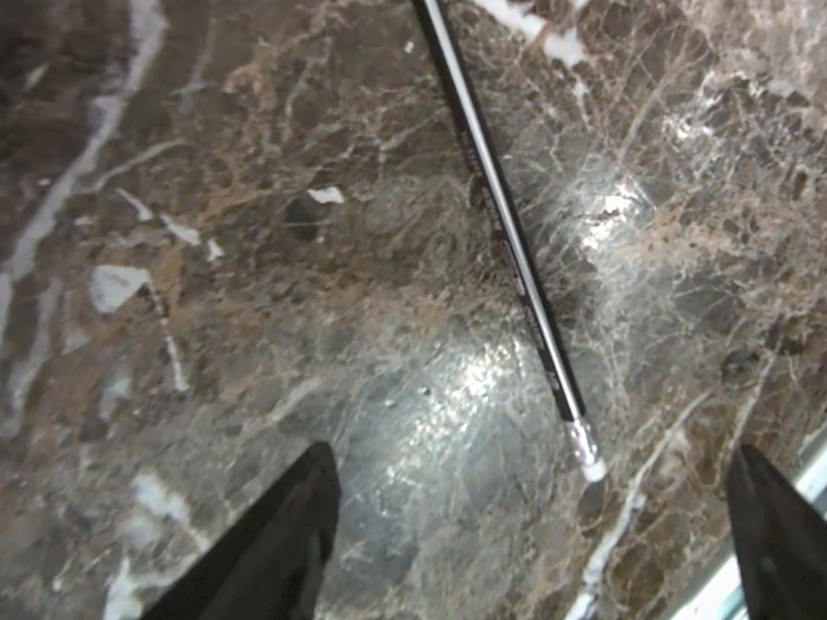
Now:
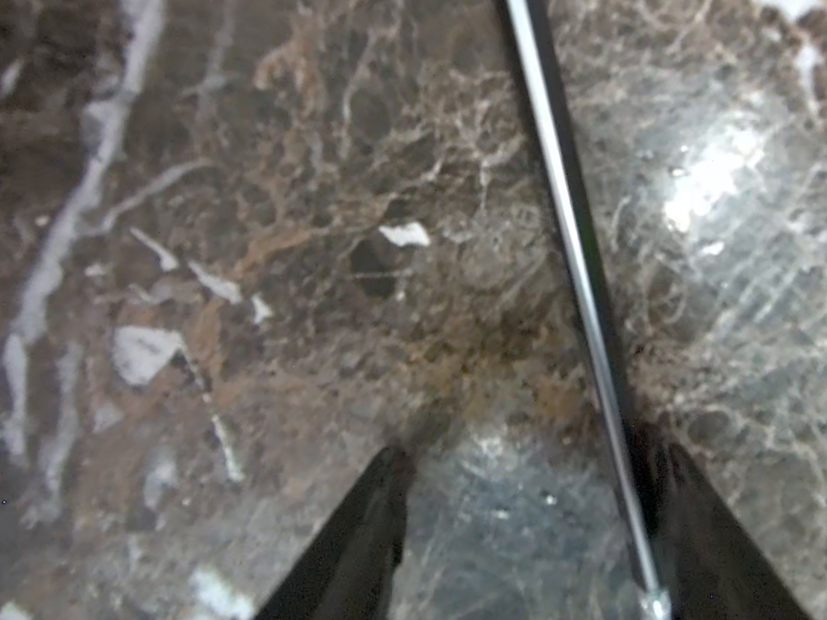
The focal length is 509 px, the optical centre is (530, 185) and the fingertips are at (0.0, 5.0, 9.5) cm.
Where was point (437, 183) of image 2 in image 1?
[350, 160]
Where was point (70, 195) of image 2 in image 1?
[71, 163]
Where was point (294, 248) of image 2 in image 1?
[244, 204]
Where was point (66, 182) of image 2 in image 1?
[68, 153]
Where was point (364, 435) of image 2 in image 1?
[288, 347]
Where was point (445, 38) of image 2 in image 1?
[358, 66]
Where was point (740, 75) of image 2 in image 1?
[541, 98]
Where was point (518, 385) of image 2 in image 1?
[403, 304]
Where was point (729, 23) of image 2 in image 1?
[534, 67]
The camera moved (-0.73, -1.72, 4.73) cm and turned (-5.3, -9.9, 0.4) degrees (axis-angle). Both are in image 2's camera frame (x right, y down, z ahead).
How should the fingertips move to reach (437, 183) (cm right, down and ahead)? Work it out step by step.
Same point in image 1: (350, 160)
Lens distortion: small
Corrected for the turn = (350, 160) rotated by (5.3, 9.9, -0.4) degrees = (443, 115)
Parallax in y = 115 - 183 = -68 px
Pixels from centre = 115 - 185 = -70 px
Depth = (focal length · move down - pixels from centre · move ahead) / parallax = (509 · (-1.72) - (-70) · 4.73) / (-68) = (-875.48 - (-331.1)) / (-68) = -544.38 / (-68) = 8.0 cm
Right of the camera = (x - centre x) · depth / focal length = (437 - 530) · 8.0 / 509 = -1.5 cm
Down from the camera = (y - centre y) · depth / focal length = (183 - 185) · 8.0 / 509 = 0.0 cm
From the fingertips = (right, down, depth) - fingertips = (-1.5, 0.0, 8.0) - (0.0, 5.0, 9.5) = (-1.5, -5.0, -1.5) cm
If I closed now, would that point be between the fingertips? no
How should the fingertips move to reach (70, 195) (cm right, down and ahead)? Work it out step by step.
Same point in image 1: (71, 163)
Lens distortion: small
Corrected for the turn = (71, 163) rotated by (5.3, 9.9, -0.4) degrees = (207, 124)
Parallax in x = 207 - 70 = 137 px
Pixels from centre = 207 - 530 = -323 px
Depth = (focal length · move right - pixels from centre · move ahead) / parallax = (509 · (-0.73) - (-323) · 4.73) / 137 = (-371.57 - (-1527.79)) / 137 = 1156.22 / 137 = 8.4 cm
Right of the camera = (x - centre x) · depth / focal length = (70 - 530) · 8.4 / 509 = -7.6 cm
Down from the camera = (y - centre y) · depth / focal length = (195 - 185) · 8.4 / 509 = 0.2 cm
From the fingertips = (right, down, depth) - fingertips = (-7.6, 0.2, 8.4) - (0.0, 5.0, 9.5) = (-7.6, -4.8, -1.1) cm
If I closed now, would that point be between the fingertips? no
